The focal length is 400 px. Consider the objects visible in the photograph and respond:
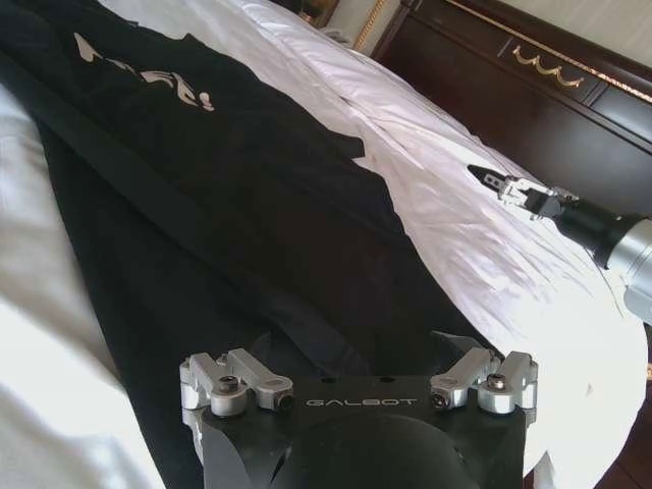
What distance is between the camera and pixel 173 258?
256 millimetres

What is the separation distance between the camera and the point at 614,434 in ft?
2.53

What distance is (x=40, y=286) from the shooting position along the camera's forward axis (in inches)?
7.75

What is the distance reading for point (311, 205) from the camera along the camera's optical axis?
0.43 meters

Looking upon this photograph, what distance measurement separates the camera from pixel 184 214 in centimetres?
27.5

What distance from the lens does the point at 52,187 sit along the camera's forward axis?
0.24 m

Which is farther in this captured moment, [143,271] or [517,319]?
[517,319]

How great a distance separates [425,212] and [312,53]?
2.666ft

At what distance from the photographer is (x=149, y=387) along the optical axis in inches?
7.61

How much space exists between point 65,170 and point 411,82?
2.18 meters

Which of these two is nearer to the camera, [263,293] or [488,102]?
[263,293]

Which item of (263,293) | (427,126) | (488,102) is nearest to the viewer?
(263,293)

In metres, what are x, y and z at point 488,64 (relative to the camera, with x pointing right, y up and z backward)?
(0.747, 0.866, -1.855)

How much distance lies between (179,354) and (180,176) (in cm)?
18.0

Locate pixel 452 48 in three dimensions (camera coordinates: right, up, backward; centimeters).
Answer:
(62.3, 101.0, -198.9)

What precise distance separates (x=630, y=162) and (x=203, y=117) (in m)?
1.62

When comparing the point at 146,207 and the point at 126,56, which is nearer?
the point at 146,207

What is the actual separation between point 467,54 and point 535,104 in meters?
0.45

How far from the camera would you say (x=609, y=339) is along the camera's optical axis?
0.77m

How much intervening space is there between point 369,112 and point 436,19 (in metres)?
1.36

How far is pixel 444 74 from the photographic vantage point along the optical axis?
6.622 ft

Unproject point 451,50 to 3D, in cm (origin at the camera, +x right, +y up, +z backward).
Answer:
(61.9, 100.1, -199.3)

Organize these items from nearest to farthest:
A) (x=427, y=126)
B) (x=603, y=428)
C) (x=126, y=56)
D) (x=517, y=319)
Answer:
(x=126, y=56) < (x=517, y=319) < (x=603, y=428) < (x=427, y=126)
